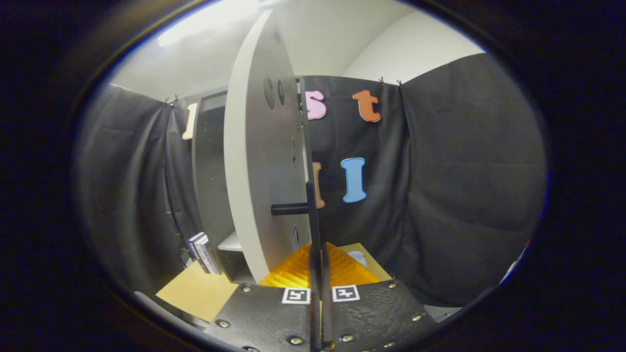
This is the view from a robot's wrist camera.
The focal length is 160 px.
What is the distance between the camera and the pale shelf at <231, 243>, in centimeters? About 22.9 cm
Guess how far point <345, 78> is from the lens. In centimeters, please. About 40.4 cm
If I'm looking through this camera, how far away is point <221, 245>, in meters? About 0.220 m
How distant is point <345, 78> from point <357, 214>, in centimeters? About 49.5 cm
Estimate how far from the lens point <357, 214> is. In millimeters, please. About 461 mm
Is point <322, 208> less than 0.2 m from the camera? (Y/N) N
